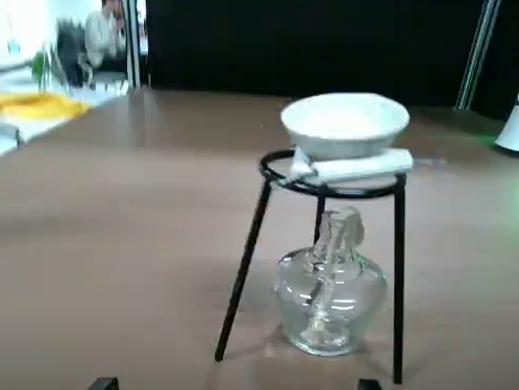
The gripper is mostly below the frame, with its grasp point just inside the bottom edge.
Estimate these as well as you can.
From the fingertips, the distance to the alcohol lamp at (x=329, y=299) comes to 117 mm.
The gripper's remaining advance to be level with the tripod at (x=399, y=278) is 98 mm.
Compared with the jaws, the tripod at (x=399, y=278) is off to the right.
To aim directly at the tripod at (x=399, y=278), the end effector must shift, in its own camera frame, up.
